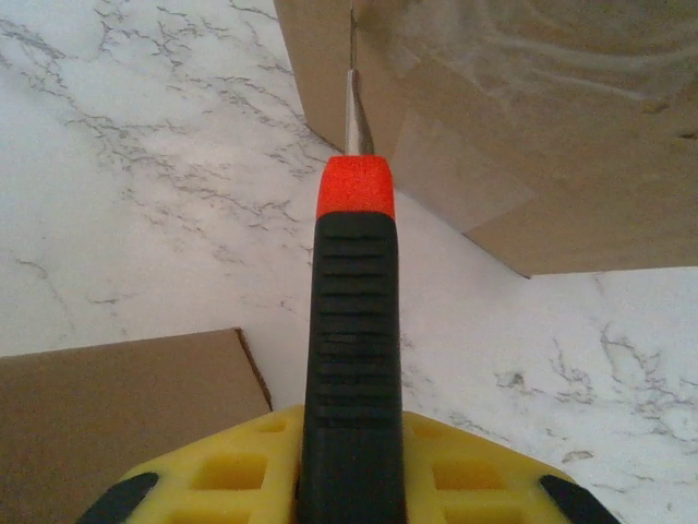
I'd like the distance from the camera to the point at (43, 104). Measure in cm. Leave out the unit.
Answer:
21.9
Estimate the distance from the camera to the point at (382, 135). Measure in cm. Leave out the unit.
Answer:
16.5
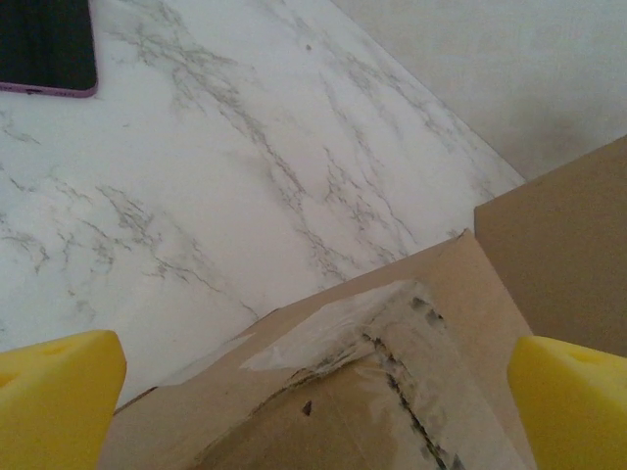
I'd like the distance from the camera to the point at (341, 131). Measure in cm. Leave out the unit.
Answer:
36.2
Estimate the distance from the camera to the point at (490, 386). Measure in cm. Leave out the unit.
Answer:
12.1
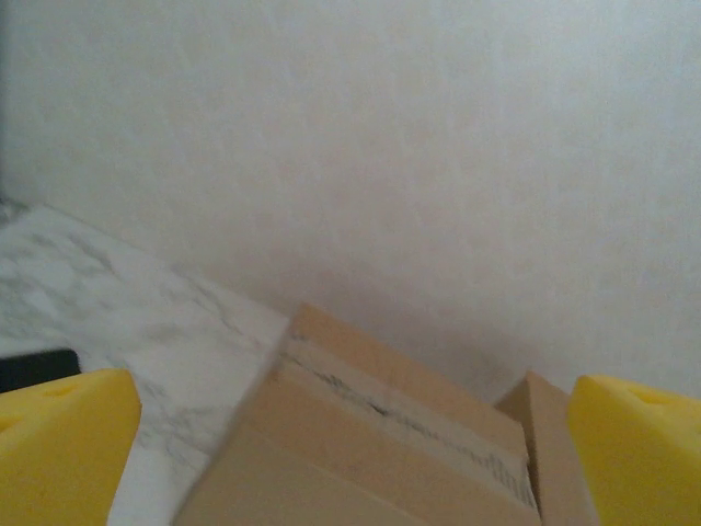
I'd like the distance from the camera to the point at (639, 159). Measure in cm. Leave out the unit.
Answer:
41.7
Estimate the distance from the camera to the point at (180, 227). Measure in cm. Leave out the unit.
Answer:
52.1
